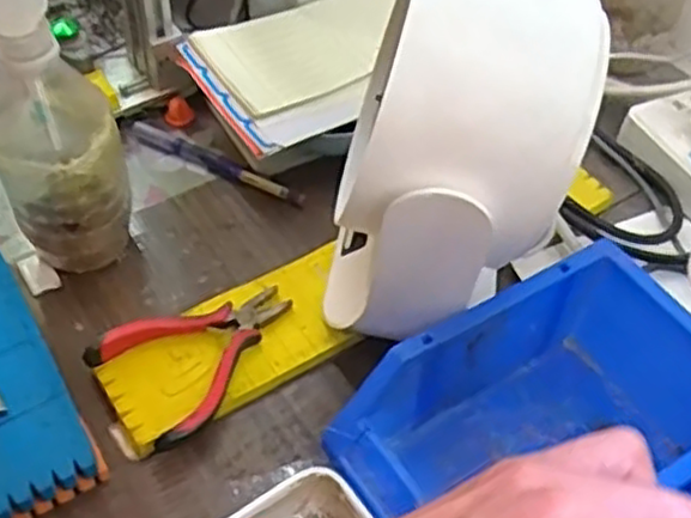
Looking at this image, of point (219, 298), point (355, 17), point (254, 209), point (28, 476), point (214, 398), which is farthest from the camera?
point (355, 17)

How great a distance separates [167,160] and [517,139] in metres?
0.31

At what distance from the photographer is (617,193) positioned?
0.58 m

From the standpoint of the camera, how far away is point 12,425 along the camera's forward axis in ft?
1.41

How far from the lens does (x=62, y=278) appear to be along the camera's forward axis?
20.93 inches

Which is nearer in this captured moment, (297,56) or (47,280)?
(47,280)

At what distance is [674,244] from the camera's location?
0.54m

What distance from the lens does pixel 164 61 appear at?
0.61 meters

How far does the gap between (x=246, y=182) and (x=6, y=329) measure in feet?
0.64

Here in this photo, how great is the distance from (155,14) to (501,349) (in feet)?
1.09

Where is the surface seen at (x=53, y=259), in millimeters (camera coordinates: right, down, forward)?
(-187, 0, 525)

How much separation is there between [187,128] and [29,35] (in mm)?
225

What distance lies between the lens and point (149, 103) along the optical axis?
2.070 ft

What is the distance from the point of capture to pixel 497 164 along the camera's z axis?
0.37m

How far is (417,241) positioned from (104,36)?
40.8 cm

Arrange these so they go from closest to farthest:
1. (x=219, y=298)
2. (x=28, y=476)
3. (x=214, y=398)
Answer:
1. (x=28, y=476)
2. (x=214, y=398)
3. (x=219, y=298)

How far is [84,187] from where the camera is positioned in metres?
0.47

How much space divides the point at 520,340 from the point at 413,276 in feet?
0.26

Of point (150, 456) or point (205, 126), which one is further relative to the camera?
point (205, 126)

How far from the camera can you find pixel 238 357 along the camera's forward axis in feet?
1.54

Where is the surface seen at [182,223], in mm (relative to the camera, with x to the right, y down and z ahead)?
(-113, -25, 574)

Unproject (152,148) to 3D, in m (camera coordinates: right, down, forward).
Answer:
(-0.144, -0.082, 0.615)

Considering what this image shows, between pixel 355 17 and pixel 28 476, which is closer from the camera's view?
pixel 28 476
